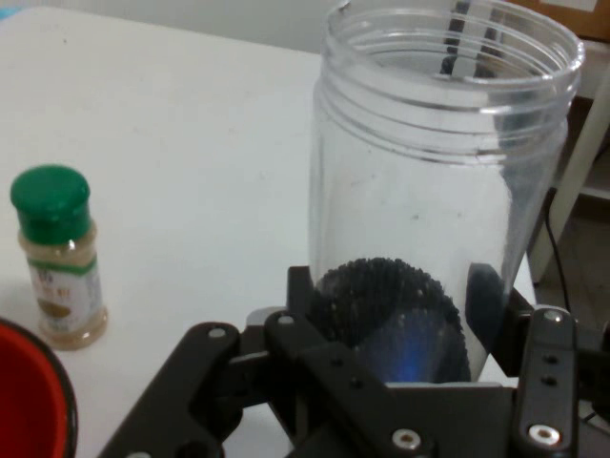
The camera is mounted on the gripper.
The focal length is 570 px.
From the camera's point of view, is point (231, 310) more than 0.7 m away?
no
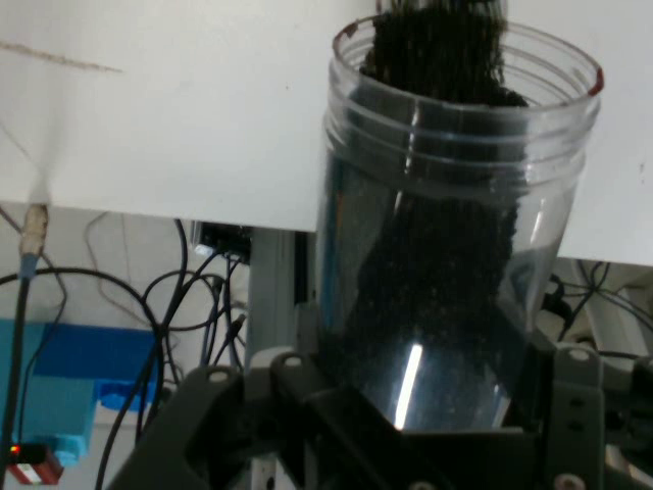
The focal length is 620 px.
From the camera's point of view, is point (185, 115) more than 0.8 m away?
no
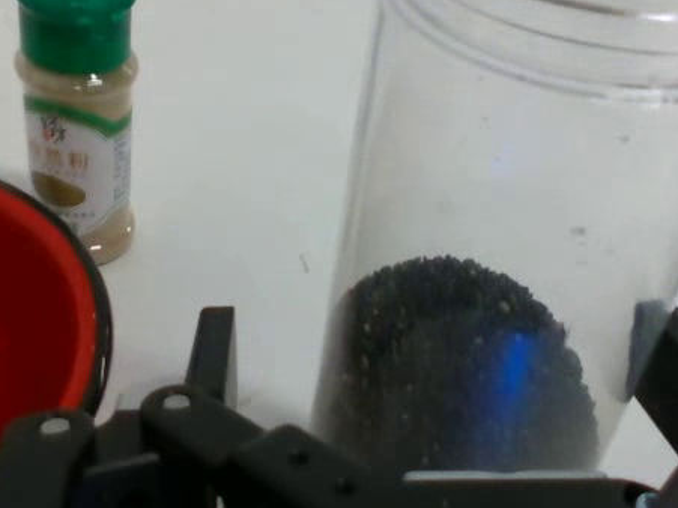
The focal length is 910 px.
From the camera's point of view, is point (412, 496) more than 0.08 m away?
yes
